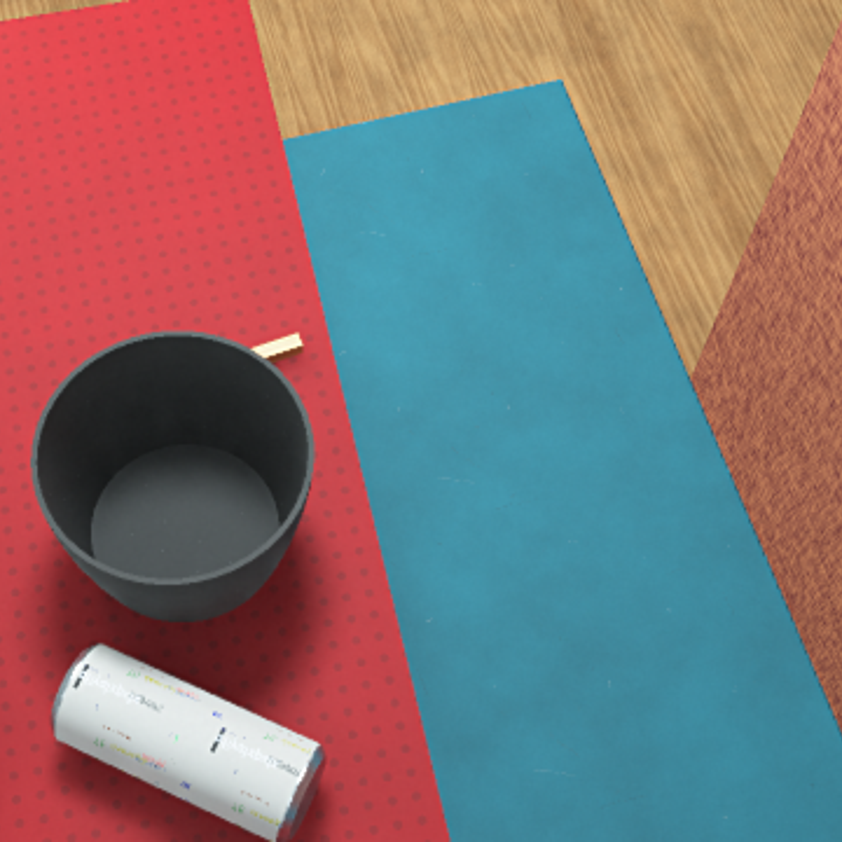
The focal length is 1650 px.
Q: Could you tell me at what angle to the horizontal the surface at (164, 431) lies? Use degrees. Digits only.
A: 76
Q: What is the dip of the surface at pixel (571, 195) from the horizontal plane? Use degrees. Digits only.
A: 0
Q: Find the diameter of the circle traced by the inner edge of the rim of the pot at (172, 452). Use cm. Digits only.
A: 13.8
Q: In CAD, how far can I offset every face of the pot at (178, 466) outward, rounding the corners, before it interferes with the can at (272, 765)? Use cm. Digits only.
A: 2.5
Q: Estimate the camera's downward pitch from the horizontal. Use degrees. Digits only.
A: 62
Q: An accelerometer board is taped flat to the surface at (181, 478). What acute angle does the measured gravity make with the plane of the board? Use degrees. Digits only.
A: 90
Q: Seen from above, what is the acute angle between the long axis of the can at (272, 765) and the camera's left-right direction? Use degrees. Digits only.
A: 23
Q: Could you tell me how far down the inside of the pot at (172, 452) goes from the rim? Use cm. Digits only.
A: 9.4
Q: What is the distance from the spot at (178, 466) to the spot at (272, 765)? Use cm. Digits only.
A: 20.2
